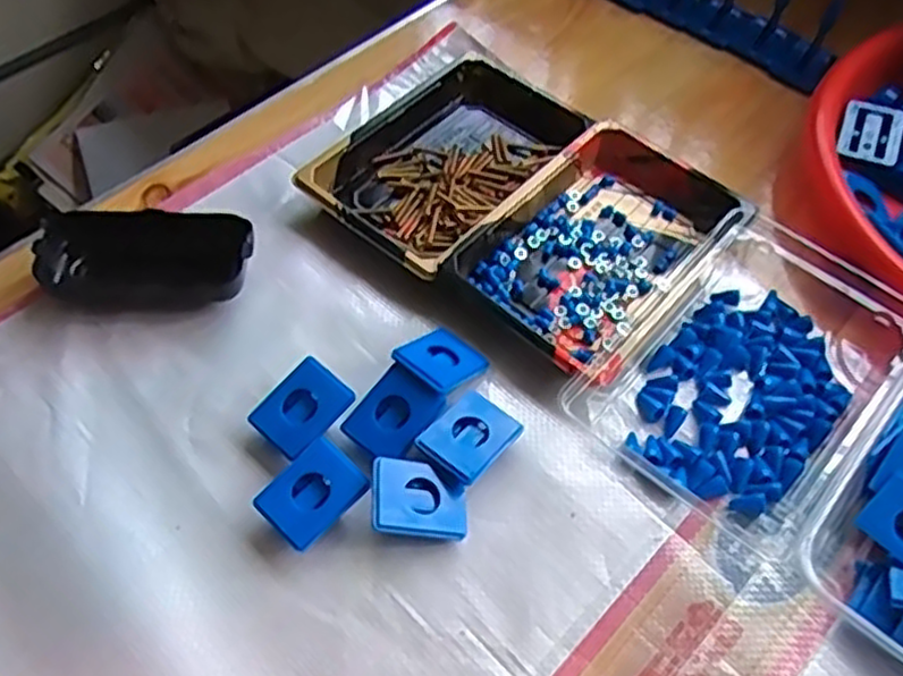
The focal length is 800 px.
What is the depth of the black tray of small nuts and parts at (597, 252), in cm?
45.2
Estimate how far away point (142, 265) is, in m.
0.426
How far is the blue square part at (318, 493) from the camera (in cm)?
37.2
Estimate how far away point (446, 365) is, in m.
0.403
